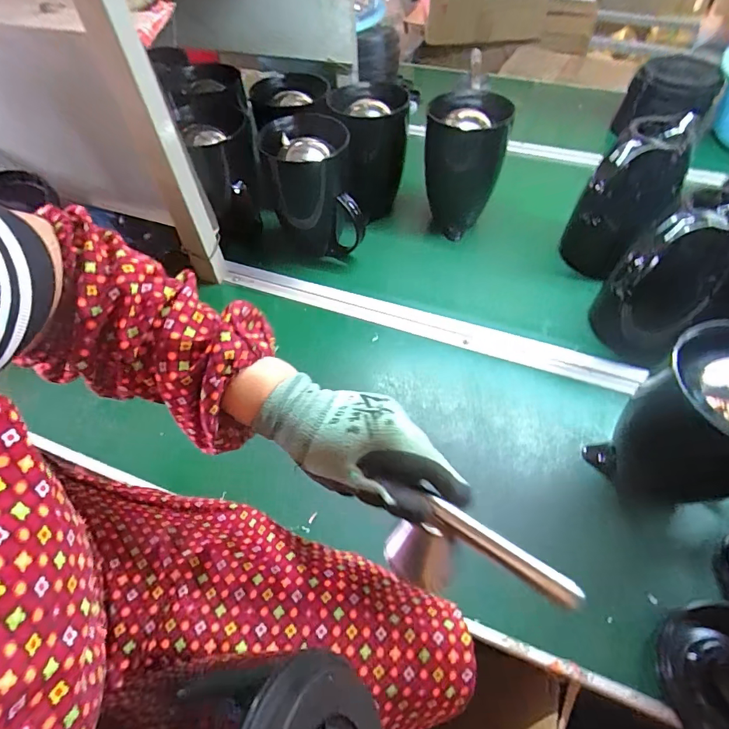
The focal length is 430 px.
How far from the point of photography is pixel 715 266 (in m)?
0.50

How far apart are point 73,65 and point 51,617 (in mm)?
595

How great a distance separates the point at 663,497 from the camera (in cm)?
44.5

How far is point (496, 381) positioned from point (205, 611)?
423 millimetres

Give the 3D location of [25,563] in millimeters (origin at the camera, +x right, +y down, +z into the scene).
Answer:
(-153, 90, 194)

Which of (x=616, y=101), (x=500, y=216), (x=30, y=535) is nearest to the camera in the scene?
(x=30, y=535)

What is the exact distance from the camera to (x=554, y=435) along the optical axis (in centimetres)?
52.8

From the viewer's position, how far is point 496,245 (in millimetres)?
741

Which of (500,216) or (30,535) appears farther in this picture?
(500,216)

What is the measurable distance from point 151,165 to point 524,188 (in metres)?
0.62

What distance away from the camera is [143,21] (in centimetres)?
46.1

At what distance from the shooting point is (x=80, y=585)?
22.7 centimetres

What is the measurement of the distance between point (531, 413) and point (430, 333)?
179mm

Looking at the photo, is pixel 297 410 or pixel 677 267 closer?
pixel 297 410

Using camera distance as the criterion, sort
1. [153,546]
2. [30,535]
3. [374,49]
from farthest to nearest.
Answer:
1. [374,49]
2. [153,546]
3. [30,535]

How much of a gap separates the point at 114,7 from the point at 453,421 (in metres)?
0.57

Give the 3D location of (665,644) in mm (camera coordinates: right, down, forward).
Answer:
(282, 262, 404)

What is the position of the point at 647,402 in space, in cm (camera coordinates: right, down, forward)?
(28.5, 3.9, 43.5)

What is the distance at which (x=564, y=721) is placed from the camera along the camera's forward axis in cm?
39.1

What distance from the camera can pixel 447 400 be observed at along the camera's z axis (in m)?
0.56

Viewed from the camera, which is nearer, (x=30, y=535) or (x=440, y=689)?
(x=30, y=535)

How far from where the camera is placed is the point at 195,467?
1.900 ft

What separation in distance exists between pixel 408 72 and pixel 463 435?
110.1cm
